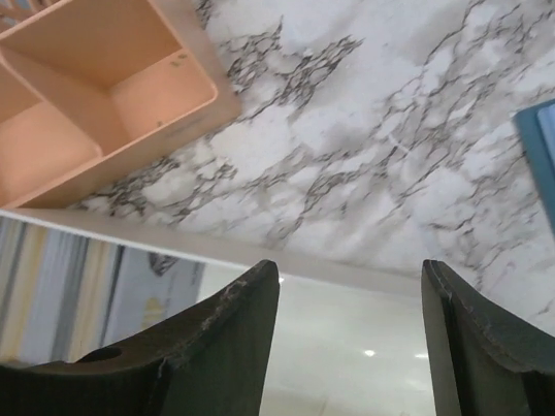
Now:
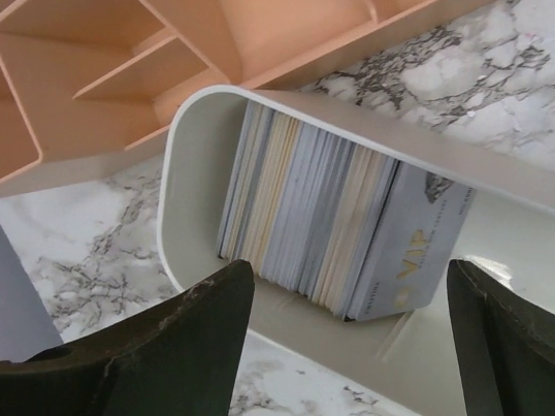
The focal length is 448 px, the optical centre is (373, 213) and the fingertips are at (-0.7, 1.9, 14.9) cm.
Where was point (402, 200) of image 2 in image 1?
[130, 276]
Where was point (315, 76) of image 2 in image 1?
[76, 198]
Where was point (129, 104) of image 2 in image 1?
out of view
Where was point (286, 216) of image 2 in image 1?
[39, 302]
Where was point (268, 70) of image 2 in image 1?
[25, 195]
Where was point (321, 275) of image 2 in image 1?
[73, 344]
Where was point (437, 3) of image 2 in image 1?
[145, 141]
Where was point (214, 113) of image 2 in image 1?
out of view
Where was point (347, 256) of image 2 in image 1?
[91, 326]
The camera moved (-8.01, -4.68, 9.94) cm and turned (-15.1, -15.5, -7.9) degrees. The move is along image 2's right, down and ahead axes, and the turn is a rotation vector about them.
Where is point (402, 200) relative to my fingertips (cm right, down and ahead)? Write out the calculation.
Match in image 1: (130, 276)
Lens distortion: small
Without the rotation = (130, 276) rotated by (15.1, 15.5, 7.9) degrees = (271, 133)
Disparity in x = 271 - 402 = -131 px
Pixels from centre = 271 - 373 = -102 px
Depth = (focal length · move right - pixels from centre · move ahead) / disparity = (448 · (-8.01) - (-102) · 9.94) / (-131) = (-3588.48 - (-1013.88)) / (-131) = -2574.6 / (-131) = 19.7 cm
Right of the camera = (x - centre x) · depth / focal length = (402 - 373) · 19.7 / 448 = 1.3 cm
Down from the camera = (y - centre y) · depth / focal length = (200 - 213) · 19.7 / 448 = -0.6 cm
From the fingertips = (right, down, depth) - fingertips = (1.3, -0.6, 19.7) - (-0.7, 1.9, 14.9) = (2.0, -2.5, 4.8) cm
Would the fingertips close on that exact spot? no
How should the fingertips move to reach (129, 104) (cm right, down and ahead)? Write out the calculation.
Match in image 1: out of view, so can't triangulate
Depth by eye ≈ 25.6 cm
Right of the camera ≈ -14.1 cm
Down from the camera ≈ -6.3 cm
From the fingertips = (right, down, depth) - fingertips = (-14.1, -6.3, 25.6) - (-0.7, 1.9, 14.9) = (-13.4, -8.2, 10.7) cm
Would the fingertips close on that exact spot? no
